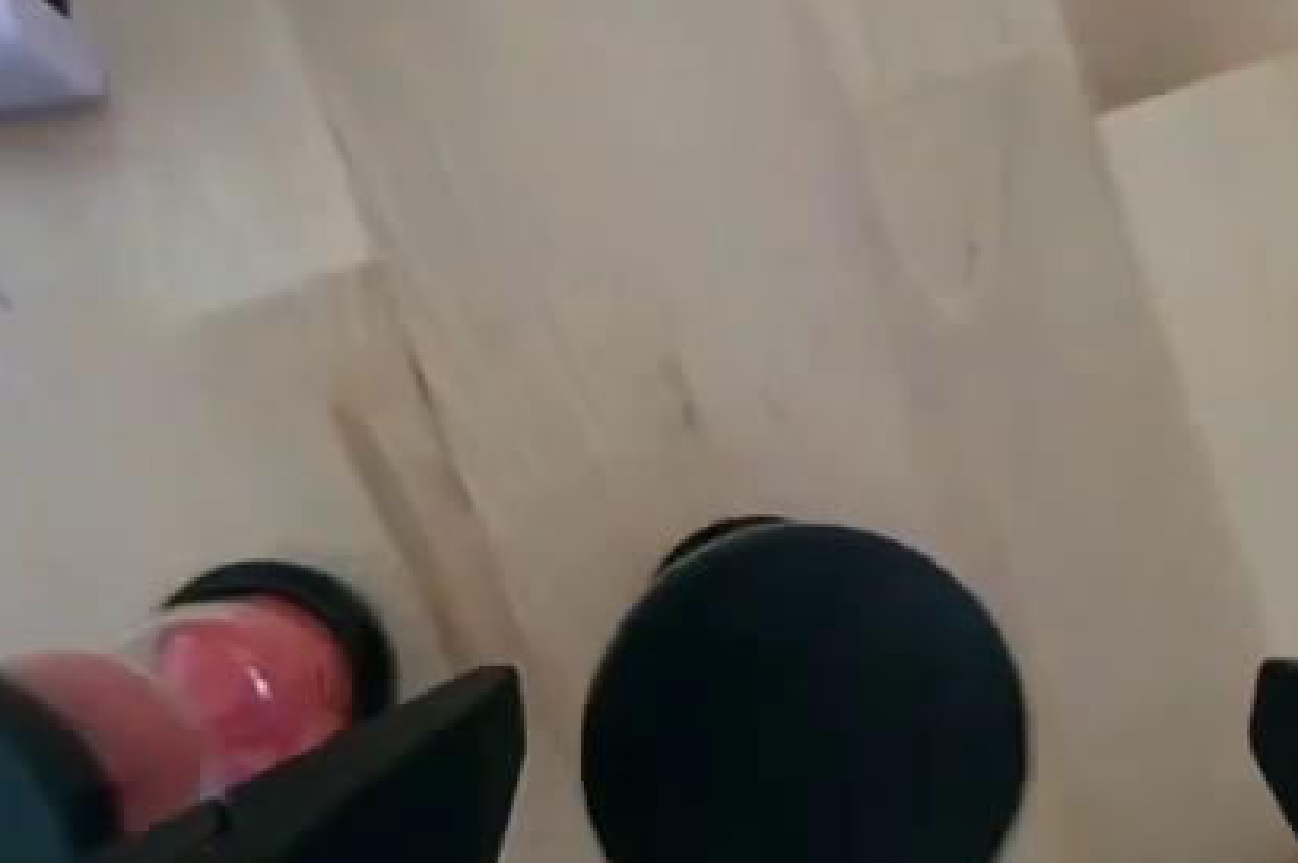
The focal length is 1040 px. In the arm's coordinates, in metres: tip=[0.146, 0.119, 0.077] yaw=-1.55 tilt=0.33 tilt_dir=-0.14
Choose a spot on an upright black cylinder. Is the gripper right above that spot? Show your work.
Upright black cylinder: pixel (807, 747)
Spot straight below the gripper: (903, 713)
Offset right in the image: about -0.011 m
Offset up in the image: about -0.001 m
Image right, in the arm's axes = (cos(yaw), sin(yaw)) = (cos(-1.55), sin(-1.55)) = (0.021, -1.000)
Image up, in the arm's axes = (-sin(yaw), cos(yaw)) = (1.000, 0.021)
Move = offset right * image right + offset up * image up = -0.011 * (0.021, -1.000) + (-0.001) * (1.000, 0.021) = (-0.001, 0.011) m
Goal = tip + move = (0.146, 0.119) + (-0.001, 0.011) = (0.145, 0.130) m
Length of the move = sqrt((-0.001)^2 + 0.011^2) = 0.011 m
Lined up (within 0.02 m)? 0.011 < 0.02, so yes
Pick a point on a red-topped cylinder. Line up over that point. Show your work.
Red-topped cylinder: pixel (239, 683)
Spot straight below the gripper: (903, 713)
Offset right in the image: about -0.093 m
Offset up in the image: about -0.006 m (measured parallel to the ground, though from here the point appears above the landing spot)
Image right, in the arm's axes = (cos(yaw), sin(yaw)) = (cos(-1.55), sin(-1.55)) = (0.021, -1.000)
Image up, in the arm's axes = (-sin(yaw), cos(yaw)) = (1.000, 0.021)
Move = offset right * image right + offset up * image up = -0.093 * (0.021, -1.000) + (-0.006) * (1.000, 0.021) = (-0.008, 0.093) m
Goal = tip + move = (0.146, 0.119) + (-0.008, 0.093) = (0.138, 0.212) m
Length of the move = sqrt((-0.008)^2 + 0.093^2) = 0.093 m
Lined up before the move (within 0.02 m)? 0.093 >= 0.02, so no
